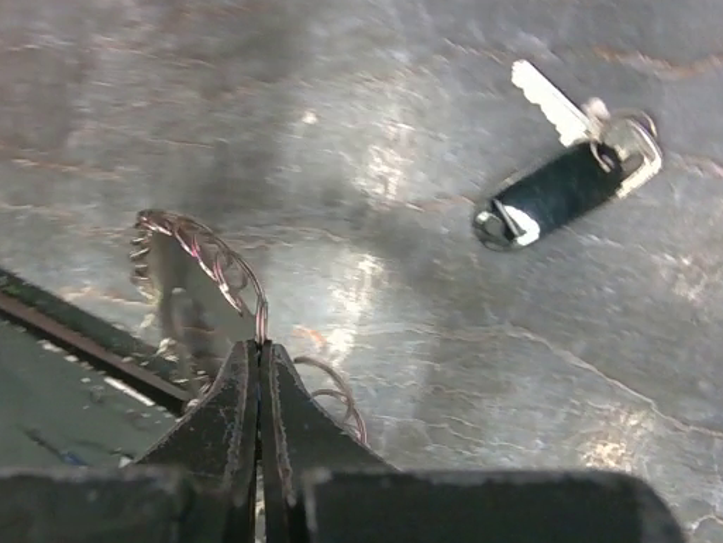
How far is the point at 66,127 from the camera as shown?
281 mm

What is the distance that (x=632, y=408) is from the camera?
0.707ft

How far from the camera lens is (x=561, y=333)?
8.61 inches

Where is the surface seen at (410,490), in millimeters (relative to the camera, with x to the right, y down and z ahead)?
(3, 12, 34)

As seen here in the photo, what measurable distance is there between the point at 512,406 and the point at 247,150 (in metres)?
0.143

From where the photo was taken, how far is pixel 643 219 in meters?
0.204

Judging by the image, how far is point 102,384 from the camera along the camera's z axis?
0.303m

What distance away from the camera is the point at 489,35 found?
0.209 meters

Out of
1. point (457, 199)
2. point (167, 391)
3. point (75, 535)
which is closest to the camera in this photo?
point (75, 535)

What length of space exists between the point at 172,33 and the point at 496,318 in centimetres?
17.5

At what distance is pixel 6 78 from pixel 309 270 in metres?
0.193

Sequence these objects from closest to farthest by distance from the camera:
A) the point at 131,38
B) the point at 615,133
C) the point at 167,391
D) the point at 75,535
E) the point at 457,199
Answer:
the point at 75,535
the point at 615,133
the point at 457,199
the point at 131,38
the point at 167,391

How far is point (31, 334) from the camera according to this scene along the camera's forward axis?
0.317 m

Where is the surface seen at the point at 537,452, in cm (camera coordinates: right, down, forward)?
(6.2, 6.5, 22.9)

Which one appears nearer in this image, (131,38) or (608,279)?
(608,279)

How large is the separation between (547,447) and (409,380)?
0.176ft

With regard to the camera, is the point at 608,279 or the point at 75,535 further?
the point at 608,279

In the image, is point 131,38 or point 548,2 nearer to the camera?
point 548,2

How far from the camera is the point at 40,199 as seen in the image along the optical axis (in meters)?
0.296

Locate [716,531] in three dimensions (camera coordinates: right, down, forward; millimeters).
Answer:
(114, 84, 213)

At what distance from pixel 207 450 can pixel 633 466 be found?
0.597 ft

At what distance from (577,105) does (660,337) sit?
0.257 feet

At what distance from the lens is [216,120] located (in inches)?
9.87
